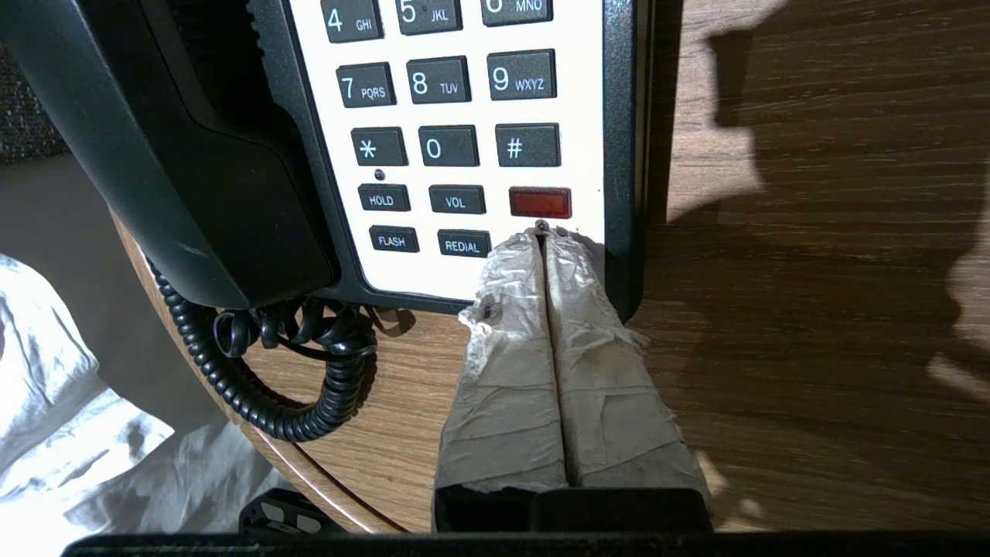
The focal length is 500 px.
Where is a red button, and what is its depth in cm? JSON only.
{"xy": [541, 203], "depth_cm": 11.4}
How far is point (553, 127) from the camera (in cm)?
10.4
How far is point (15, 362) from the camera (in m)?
0.42
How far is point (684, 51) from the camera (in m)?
0.12
